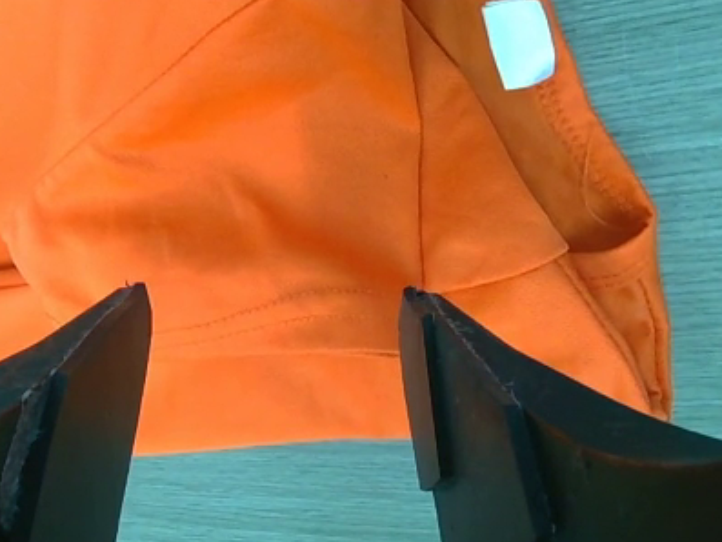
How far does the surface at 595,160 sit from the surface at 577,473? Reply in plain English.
A string stretched from the surface at 577,473 to the surface at 595,160 would measure 6.6 inches.
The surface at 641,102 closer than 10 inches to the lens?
yes
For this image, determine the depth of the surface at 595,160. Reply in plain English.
From the look of it, the surface at 595,160 is 8.6 inches from the camera.
